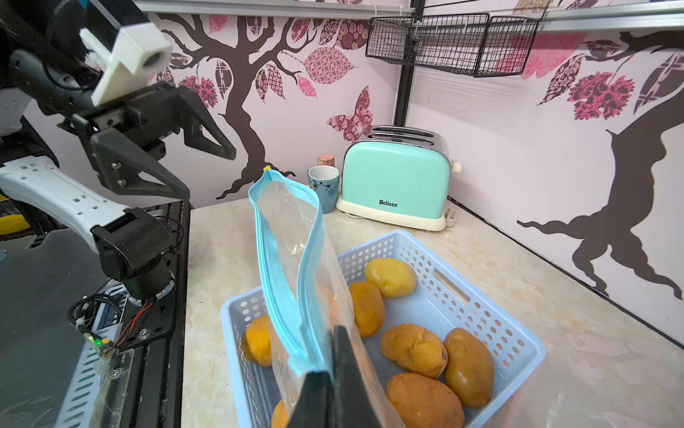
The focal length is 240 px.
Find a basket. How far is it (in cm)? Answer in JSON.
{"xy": [428, 43], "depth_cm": 69.9}
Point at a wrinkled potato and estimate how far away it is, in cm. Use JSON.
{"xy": [469, 373], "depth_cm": 29.3}
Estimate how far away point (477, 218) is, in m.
0.644
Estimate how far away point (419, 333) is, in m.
0.317
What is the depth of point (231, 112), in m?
0.652
